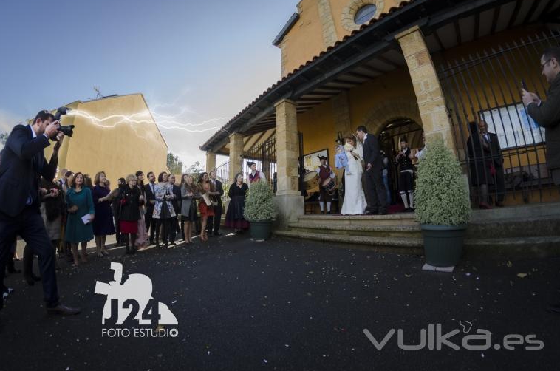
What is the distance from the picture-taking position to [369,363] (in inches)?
68.5

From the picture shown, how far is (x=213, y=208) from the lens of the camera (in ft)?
24.7

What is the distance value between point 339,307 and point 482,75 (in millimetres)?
7040

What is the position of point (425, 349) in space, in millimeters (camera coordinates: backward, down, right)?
(-1862, 1178, 1046)

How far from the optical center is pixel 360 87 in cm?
872

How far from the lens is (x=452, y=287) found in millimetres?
2766

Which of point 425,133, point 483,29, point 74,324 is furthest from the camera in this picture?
point 483,29

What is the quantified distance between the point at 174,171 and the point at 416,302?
43836 mm

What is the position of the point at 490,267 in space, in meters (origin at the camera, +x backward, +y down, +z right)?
(-3.17, 1.00, 2.57)

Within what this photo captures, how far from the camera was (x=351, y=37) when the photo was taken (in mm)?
5607

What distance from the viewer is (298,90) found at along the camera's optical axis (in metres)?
7.35

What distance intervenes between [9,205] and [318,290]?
3.17 meters

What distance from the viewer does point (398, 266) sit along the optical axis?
350 cm

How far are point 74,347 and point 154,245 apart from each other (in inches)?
195

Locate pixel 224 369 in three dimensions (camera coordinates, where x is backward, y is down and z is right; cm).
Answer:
(-172, 122, -36)

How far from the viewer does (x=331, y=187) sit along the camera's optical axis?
7.82m

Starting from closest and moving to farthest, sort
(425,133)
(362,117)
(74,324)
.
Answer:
(74,324), (425,133), (362,117)

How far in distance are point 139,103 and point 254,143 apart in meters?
11.0

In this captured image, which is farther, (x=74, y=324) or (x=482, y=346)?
(x=74, y=324)

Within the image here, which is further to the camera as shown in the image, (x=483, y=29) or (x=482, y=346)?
(x=483, y=29)

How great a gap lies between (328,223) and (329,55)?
395cm

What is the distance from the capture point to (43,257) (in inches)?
97.2

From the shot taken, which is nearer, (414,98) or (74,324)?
(74,324)
